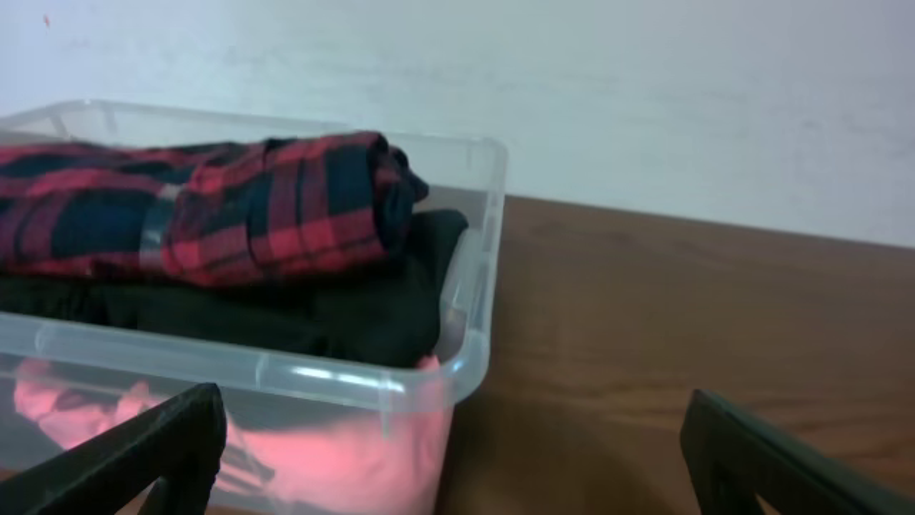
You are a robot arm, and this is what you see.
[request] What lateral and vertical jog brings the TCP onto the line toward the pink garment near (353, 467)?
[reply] Left 4 cm and down 9 cm
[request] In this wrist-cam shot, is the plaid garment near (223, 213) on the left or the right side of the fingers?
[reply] Left
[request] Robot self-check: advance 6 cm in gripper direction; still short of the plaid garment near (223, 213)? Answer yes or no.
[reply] Yes
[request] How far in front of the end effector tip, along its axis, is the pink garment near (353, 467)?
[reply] 7 cm
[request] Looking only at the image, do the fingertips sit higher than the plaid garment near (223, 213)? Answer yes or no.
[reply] No
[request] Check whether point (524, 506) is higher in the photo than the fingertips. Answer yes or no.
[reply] No
